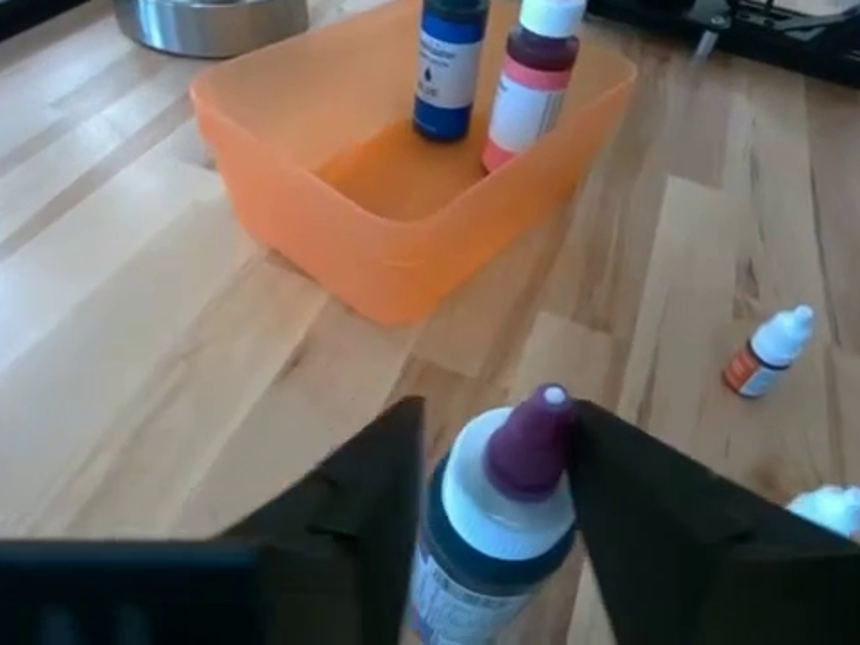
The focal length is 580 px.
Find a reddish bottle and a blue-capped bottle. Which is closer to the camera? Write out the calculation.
Reddish bottle: at (541, 38), depth ≈ 27.4 cm
Blue-capped bottle: at (457, 72), depth ≈ 31.6 cm
Depths: 27.4 < 31.6
Answer: reddish bottle
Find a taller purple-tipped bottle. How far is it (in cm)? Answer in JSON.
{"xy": [497, 527], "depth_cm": 11.2}
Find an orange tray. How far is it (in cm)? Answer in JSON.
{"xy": [314, 110], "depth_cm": 30.6}
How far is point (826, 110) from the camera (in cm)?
46.1
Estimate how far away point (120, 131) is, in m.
0.328
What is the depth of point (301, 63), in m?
0.285
